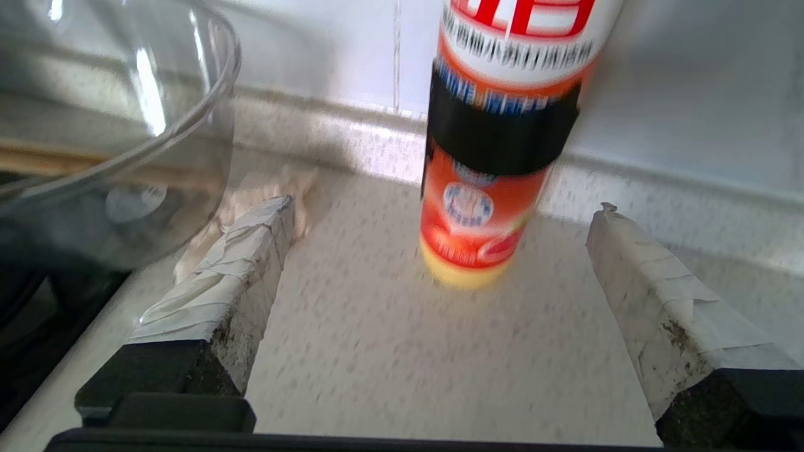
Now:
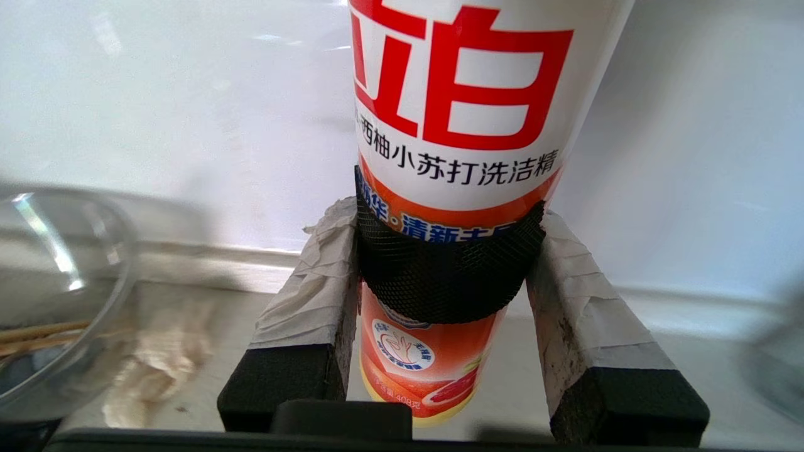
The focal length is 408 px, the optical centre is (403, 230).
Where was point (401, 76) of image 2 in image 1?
moved
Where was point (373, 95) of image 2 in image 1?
moved
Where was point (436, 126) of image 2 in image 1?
moved
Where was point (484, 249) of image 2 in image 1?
on the gripper
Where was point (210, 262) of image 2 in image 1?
[320, 120]
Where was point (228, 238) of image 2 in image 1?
[347, 89]
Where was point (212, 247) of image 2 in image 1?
[324, 102]
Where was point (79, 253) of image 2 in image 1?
[168, 92]
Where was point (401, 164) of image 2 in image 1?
moved
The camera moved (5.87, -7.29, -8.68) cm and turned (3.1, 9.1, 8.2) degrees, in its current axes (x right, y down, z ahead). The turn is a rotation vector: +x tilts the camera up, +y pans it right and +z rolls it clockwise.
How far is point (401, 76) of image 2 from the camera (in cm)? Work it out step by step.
In image 1: it moved, so can't triangulate
Estimated depth ≈ 7.4 cm
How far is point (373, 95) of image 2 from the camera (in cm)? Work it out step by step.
In image 1: it moved, so can't triangulate
Estimated depth ≈ 8.1 cm
